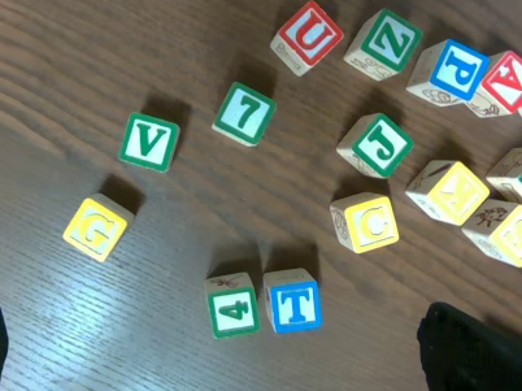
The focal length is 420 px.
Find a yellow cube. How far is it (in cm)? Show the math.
Location: (100, 221)
Opposite edges: (77, 213), (118, 240)
Size in the image = √((118 − 77)² + (240 − 213)²) = 49 px
Real size ≈ 3.0 cm
Depth = focal length × real size / size in the image = 420 × 3.0 / 49 = 25.7 cm
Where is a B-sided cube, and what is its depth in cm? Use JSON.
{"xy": [505, 230], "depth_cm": 26.5}
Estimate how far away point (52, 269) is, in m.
0.289
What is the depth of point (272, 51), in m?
0.285
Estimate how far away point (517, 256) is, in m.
0.267
